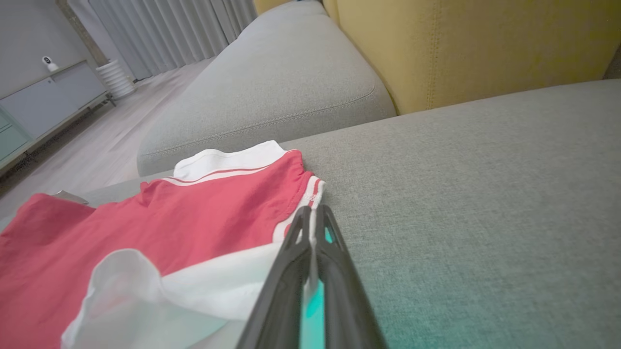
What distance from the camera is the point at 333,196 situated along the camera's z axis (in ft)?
0.63

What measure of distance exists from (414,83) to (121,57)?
3.93m

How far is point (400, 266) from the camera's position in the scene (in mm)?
136

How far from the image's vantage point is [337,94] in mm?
426

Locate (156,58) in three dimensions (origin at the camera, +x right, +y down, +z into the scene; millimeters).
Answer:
(-1990, -1746, 3021)

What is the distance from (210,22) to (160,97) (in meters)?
1.33

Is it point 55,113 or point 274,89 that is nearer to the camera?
point 274,89

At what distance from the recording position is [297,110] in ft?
1.41

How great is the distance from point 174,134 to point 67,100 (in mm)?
2570

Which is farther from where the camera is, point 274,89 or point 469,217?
point 274,89

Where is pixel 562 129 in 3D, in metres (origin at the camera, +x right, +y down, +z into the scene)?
(0.214, -0.055, 0.193)

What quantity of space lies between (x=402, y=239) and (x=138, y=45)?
4007 mm

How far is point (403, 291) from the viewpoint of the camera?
0.414ft

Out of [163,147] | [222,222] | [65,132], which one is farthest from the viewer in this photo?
[65,132]

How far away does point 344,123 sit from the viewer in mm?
425

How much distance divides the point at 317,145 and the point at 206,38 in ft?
11.54

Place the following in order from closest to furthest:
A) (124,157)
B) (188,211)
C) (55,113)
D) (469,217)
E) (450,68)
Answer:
1. (469,217)
2. (188,211)
3. (450,68)
4. (124,157)
5. (55,113)

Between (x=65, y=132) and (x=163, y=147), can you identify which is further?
(x=65, y=132)

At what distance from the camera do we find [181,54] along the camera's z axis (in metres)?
3.01

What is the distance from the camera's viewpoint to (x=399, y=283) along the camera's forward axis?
0.13 m

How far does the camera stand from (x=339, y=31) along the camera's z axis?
81.2 cm

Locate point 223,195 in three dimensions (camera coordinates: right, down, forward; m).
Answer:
(-0.079, 0.002, 0.216)

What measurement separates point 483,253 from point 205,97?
578 mm
